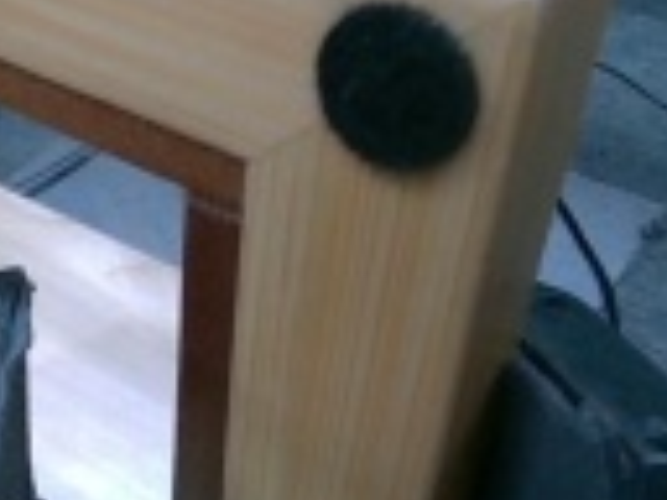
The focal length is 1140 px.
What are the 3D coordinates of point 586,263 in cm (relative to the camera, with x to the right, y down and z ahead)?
(27.8, 1.6, 135.0)

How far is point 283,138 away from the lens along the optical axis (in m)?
0.071

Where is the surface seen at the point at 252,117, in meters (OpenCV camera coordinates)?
(-0.005, -0.008, 0.072)

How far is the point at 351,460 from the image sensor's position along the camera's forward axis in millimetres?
81

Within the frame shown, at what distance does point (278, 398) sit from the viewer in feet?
0.266

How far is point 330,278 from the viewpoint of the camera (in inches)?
2.93

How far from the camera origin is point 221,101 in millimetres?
72

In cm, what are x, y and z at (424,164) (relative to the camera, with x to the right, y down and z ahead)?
(0.5, -0.5, 6.8)

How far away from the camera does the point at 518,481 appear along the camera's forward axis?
8.3cm

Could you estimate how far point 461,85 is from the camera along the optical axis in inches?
2.55

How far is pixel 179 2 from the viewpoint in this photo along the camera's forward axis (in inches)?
2.78

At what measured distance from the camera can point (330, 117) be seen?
0.227 ft
